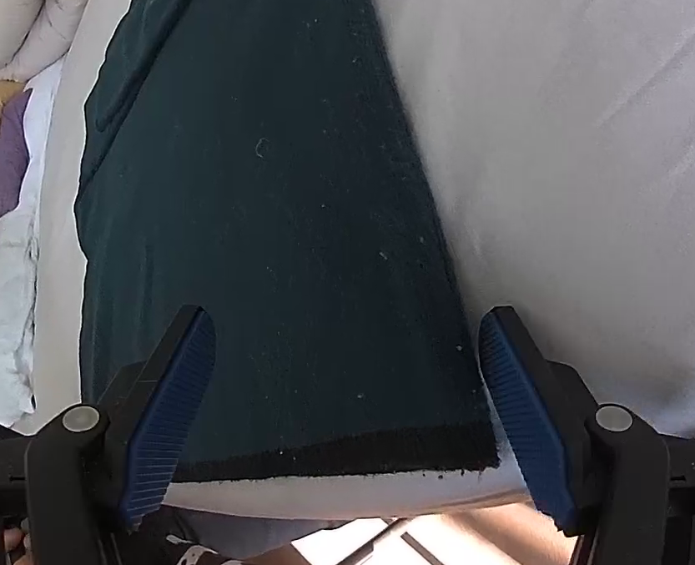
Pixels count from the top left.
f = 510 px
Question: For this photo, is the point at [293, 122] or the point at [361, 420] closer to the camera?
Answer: That's the point at [361, 420].

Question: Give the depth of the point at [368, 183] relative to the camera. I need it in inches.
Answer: Depth: 7.1 in.

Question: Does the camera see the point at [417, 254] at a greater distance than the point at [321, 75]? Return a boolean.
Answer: false

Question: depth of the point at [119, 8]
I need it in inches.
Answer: I'd estimate 36.2 in.

